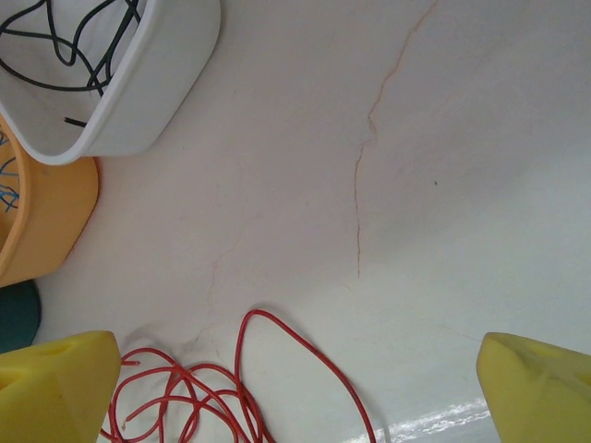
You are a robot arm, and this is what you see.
The z-distance from the camera to the fine brownish crack located at (355, 185) is 20.0 cm.
Weighing point (251, 166) against point (117, 94) for camera distance, the nearer is point (117, 94).
Of point (444, 288) and point (283, 124), the one with the larger depth is point (283, 124).
The camera is separated from point (340, 60) by 19.8 cm.
Point (590, 171) has a depth from the camera of 15.2 cm.
The vector from point (590, 171) to the fine brownish crack located at (355, 185) has a length of 10.3 cm.
The estimated depth of point (310, 197) from the camera is 21.3 cm.
